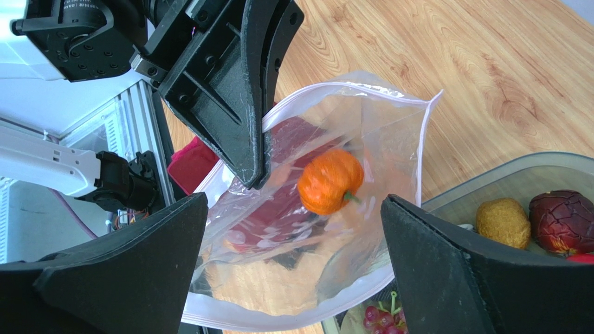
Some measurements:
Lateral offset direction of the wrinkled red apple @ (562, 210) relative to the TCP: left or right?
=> right
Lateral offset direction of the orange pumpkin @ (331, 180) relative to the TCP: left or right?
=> right
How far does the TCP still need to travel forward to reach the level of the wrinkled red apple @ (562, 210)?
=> 88 mm
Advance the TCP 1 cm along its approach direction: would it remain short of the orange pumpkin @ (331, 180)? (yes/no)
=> yes
